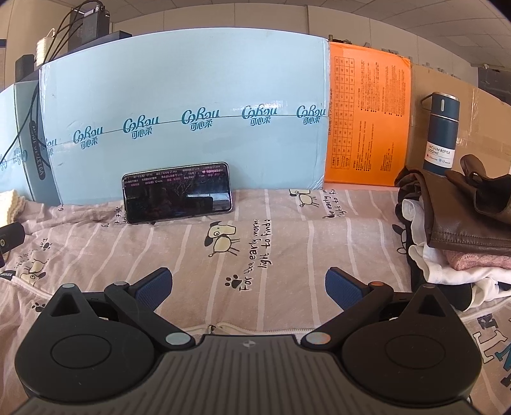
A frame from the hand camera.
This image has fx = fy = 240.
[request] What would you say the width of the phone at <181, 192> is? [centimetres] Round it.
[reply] 7 centimetres
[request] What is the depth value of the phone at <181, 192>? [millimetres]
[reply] 335 millimetres
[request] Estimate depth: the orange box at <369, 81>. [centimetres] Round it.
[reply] 36 centimetres
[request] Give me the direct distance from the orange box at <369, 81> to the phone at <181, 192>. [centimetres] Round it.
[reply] 40 centimetres
